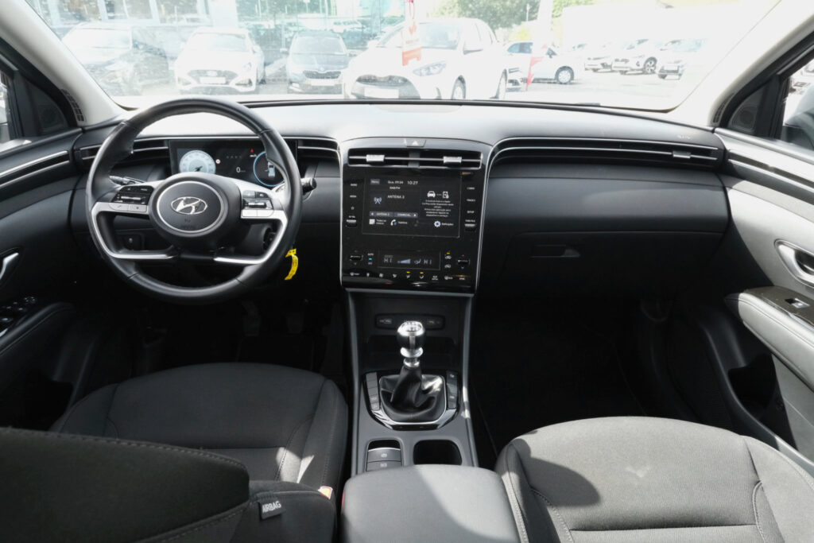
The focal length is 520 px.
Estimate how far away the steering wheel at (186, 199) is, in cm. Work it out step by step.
Edge pixels: (85, 190), (313, 188)
Actual size ≈ 40.5 cm
Size in pixels = √((313 - 85)² + (190 - 188)²) = 228 px
Distance from the camera = focal length × actual size / size in pixels = 520 × 40.5 / 228 = 92.4 cm
